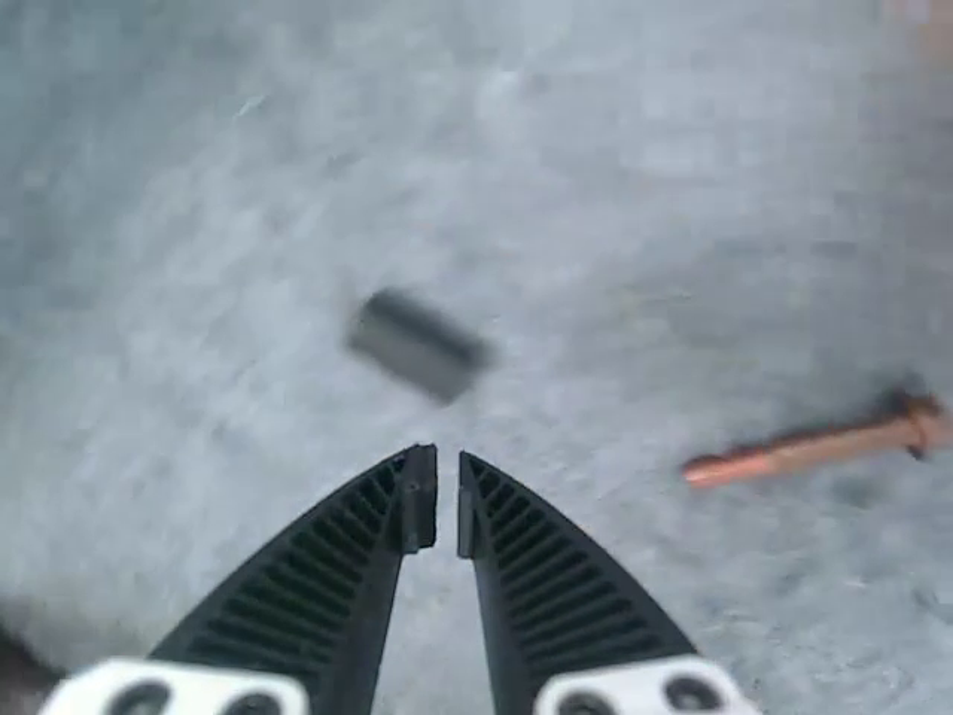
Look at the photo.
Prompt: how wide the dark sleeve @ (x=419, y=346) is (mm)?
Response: ~24 mm

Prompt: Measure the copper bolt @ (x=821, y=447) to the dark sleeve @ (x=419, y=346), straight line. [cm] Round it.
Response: ~13 cm

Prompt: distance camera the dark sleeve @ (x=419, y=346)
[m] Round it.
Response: ~0.19 m

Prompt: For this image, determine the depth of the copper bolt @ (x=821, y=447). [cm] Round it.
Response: ~20 cm

